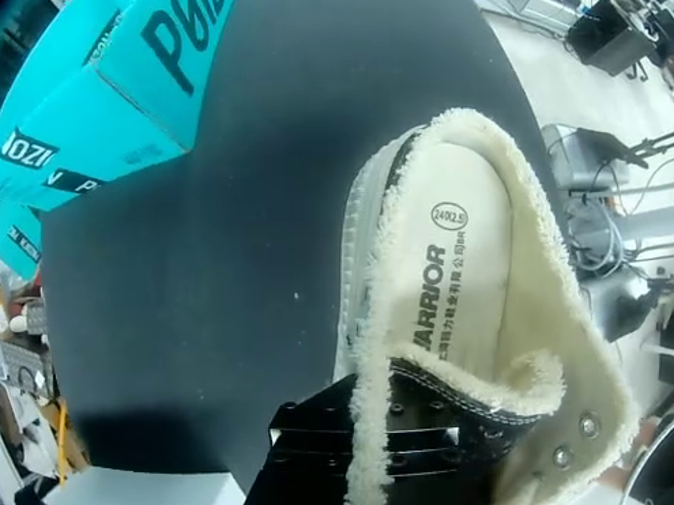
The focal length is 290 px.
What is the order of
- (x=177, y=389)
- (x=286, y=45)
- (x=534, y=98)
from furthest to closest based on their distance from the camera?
1. (x=534, y=98)
2. (x=286, y=45)
3. (x=177, y=389)

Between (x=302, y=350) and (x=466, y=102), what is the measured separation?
0.960ft

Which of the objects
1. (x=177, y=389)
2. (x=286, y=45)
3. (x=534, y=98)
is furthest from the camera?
(x=534, y=98)

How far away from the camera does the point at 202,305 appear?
23.1 centimetres

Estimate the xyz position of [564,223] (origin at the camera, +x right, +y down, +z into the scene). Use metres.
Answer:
(0.245, -0.037, 0.241)

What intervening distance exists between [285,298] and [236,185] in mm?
109

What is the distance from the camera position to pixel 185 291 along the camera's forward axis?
232 mm

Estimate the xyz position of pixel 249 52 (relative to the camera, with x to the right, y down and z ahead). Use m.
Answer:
(-0.103, -0.228, 0.258)

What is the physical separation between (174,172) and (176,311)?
13.2 cm

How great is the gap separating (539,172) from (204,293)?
1.170ft

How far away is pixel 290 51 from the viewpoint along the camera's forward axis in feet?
0.847

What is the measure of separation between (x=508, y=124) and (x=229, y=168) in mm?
289

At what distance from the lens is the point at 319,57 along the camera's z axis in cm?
25.7

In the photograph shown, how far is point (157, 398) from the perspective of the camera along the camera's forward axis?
221mm

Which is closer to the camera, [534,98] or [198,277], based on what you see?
[198,277]

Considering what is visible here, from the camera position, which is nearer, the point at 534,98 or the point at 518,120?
the point at 518,120

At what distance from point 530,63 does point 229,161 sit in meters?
1.727

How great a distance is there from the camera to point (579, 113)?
3.456 ft

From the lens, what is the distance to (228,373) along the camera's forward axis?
0.225 meters

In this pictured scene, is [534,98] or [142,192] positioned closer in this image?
[142,192]

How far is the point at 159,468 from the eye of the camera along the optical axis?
211mm

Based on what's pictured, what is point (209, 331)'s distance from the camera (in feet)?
0.751

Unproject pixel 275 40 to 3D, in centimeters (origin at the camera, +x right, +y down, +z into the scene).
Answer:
(-7.6, -24.6, 26.0)
